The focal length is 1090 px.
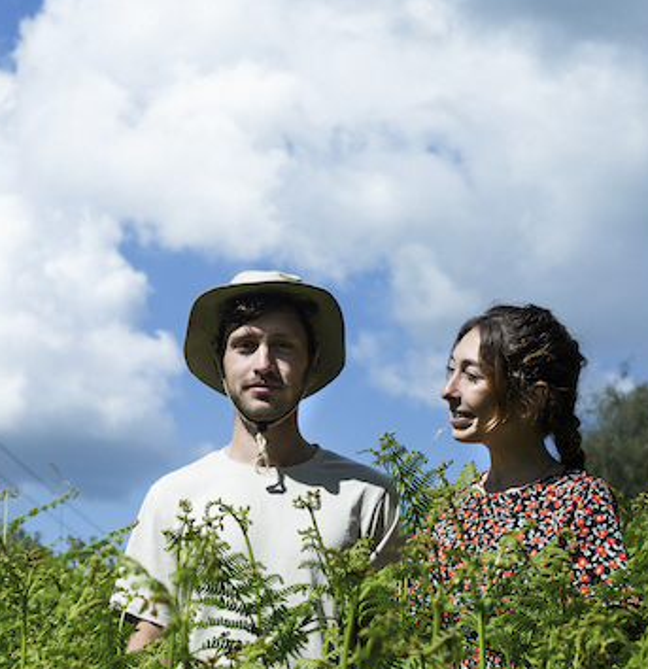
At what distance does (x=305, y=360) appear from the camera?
5.15 meters

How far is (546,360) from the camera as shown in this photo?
16.5 ft

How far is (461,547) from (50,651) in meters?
1.17

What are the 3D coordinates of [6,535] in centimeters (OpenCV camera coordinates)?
(-105, 67, 360)

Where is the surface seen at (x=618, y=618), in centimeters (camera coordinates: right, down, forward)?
(68, 65, 243)

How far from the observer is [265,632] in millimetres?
2611

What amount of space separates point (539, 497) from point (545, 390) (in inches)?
22.9

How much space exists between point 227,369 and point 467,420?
1.14 m

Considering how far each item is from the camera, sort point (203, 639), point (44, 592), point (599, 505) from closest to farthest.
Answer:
point (44, 592) → point (203, 639) → point (599, 505)

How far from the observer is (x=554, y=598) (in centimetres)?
263

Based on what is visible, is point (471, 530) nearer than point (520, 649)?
No

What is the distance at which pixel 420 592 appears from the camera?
9.88ft

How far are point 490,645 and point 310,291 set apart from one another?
2.75 meters

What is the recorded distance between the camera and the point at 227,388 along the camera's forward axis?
17.2ft

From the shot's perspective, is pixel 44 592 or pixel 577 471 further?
pixel 577 471

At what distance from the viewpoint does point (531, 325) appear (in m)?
5.11

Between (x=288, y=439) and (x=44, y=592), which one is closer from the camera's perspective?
(x=44, y=592)

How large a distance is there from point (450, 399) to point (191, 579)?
322 centimetres

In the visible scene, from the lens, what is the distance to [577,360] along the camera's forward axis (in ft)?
17.1

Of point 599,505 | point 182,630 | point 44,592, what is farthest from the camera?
point 599,505

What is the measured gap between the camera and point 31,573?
2.79 meters

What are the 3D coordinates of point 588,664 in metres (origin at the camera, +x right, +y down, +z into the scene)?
(0.59, 0.74, 2.37)

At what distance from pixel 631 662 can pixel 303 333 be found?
327cm
